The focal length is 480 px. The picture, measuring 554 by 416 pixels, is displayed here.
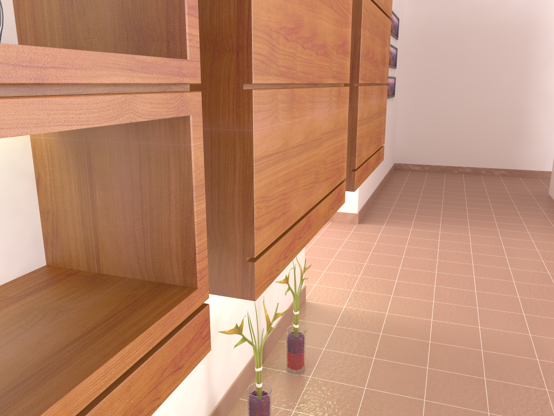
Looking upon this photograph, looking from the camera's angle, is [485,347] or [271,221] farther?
[485,347]

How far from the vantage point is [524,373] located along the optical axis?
6.97 feet

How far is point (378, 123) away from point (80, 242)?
6.38 ft

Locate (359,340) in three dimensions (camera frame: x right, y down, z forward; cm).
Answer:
(41, 66, 240)

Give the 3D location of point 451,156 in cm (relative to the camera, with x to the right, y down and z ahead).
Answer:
(247, -72, 680)

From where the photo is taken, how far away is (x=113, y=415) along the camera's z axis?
1.88 ft

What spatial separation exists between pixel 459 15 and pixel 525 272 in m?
4.35

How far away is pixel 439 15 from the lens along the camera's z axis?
6.43 metres

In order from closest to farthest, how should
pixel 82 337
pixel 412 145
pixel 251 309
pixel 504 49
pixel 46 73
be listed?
1. pixel 46 73
2. pixel 82 337
3. pixel 251 309
4. pixel 504 49
5. pixel 412 145

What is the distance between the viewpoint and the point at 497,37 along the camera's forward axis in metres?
6.27

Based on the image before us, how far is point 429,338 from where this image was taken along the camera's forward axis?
7.90 ft

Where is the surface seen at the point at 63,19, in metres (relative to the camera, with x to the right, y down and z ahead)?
(-0.32, -0.28, 0.72)

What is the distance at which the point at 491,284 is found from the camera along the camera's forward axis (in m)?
3.06

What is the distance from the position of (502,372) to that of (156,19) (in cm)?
211

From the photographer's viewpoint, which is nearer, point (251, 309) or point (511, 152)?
point (251, 309)

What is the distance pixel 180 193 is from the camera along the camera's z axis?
2.36 feet

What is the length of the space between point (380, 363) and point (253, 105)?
1.66 m

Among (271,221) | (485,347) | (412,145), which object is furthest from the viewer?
(412,145)

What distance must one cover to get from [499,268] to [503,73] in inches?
157

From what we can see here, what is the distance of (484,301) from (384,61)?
1.49m

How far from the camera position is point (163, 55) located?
0.68m

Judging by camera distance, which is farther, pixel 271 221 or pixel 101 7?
pixel 271 221

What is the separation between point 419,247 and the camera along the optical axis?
3748mm
